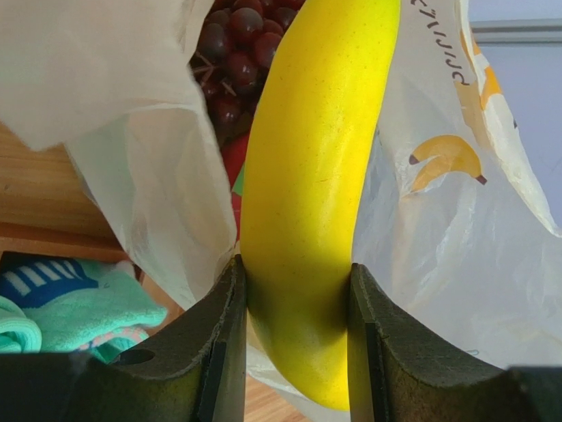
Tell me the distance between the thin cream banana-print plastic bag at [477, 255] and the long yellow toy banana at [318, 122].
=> roughly 6.7 in
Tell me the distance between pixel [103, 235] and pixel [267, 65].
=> roughly 6.1 in
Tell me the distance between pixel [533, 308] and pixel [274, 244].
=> roughly 6.9 in
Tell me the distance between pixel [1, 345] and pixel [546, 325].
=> roughly 9.8 in
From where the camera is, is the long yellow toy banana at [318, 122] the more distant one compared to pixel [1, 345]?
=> nope
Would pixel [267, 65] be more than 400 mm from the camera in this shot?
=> nope
